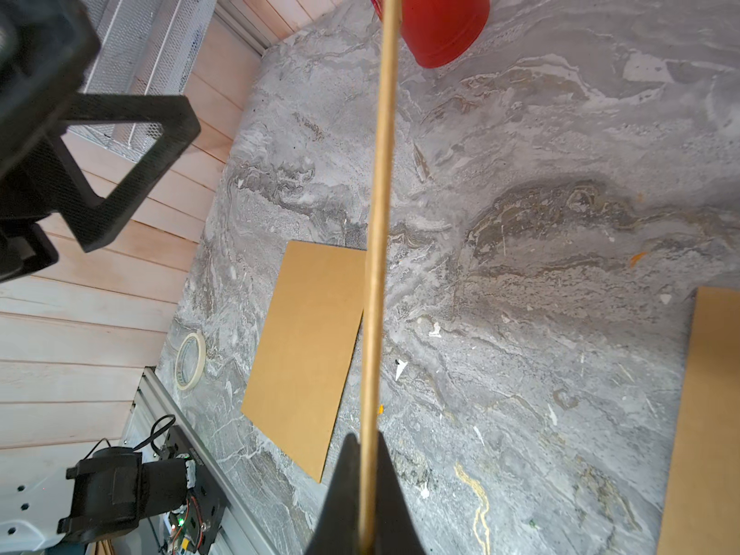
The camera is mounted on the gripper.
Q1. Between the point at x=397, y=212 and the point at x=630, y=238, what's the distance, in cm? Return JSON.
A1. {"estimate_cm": 20.4}

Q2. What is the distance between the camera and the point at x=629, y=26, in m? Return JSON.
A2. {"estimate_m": 0.249}

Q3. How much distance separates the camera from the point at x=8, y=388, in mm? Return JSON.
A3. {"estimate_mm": 518}

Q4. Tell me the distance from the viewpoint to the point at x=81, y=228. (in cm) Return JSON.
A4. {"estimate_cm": 13.5}

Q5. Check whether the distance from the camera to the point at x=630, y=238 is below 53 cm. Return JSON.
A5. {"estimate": true}

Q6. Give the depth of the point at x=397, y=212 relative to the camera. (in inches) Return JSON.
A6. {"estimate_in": 13.7}

